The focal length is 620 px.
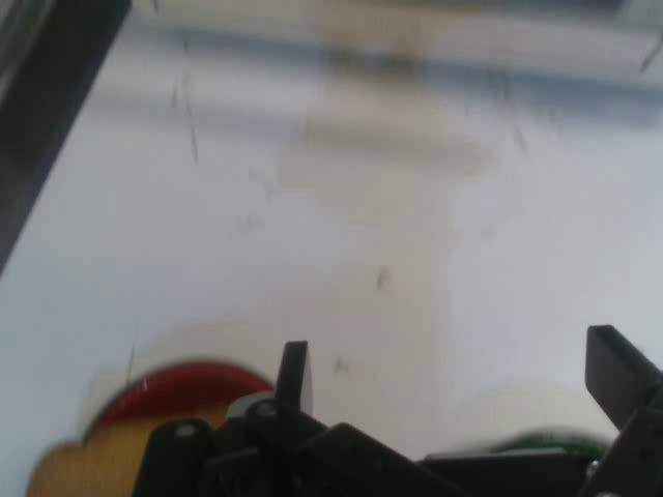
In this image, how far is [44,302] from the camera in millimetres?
472

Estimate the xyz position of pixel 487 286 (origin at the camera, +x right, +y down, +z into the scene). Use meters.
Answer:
(0.116, 0.029, 0.469)

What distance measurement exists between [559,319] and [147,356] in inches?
11.85

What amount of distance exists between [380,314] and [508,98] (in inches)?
8.46

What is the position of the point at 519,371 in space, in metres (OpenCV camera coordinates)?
(0.133, 0.088, 0.448)

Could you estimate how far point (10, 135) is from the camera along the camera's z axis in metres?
0.646

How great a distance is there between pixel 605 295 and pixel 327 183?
0.225 metres

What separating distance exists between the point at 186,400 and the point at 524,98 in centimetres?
35.8

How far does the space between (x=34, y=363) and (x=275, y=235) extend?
197 mm

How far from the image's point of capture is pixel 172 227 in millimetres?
491

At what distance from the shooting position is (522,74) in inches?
21.01

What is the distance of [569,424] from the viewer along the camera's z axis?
17.13 inches

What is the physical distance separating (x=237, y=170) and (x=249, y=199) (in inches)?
1.09

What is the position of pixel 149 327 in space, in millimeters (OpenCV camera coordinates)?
(-134, 59, 464)

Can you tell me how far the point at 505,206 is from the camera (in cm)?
49.1

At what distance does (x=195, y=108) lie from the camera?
1.729ft

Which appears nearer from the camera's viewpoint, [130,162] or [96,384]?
[96,384]

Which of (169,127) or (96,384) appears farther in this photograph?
(169,127)

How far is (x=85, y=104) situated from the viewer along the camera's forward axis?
0.534 meters

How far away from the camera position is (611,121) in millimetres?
514
